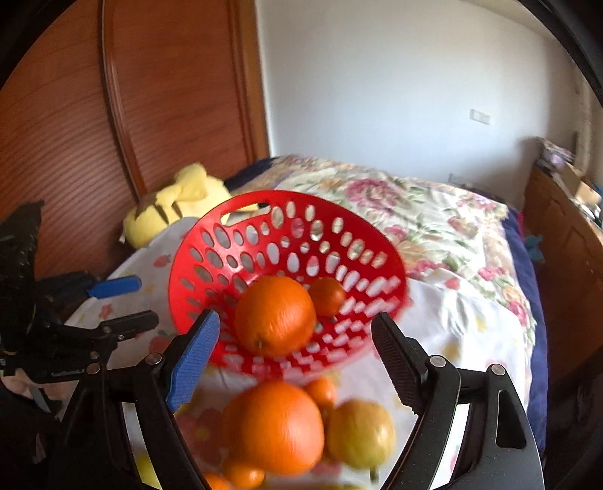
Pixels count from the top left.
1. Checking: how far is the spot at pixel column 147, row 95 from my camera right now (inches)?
About 23 in.
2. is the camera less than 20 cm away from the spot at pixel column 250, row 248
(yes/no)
No.
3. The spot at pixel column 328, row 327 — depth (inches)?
About 10 in.
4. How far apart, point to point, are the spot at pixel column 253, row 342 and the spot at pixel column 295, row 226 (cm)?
About 18 cm.
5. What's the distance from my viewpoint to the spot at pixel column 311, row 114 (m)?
About 1.84 m.
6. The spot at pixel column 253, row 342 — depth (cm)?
About 18 cm.
